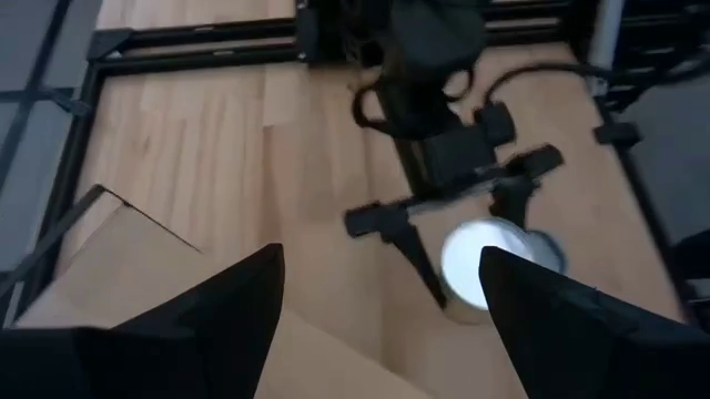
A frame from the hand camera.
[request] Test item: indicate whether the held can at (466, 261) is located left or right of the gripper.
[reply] right
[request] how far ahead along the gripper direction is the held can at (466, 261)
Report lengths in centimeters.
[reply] 13.4
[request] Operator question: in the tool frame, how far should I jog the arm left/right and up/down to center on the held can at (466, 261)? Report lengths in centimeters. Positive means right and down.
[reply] (6.8, 7.3)
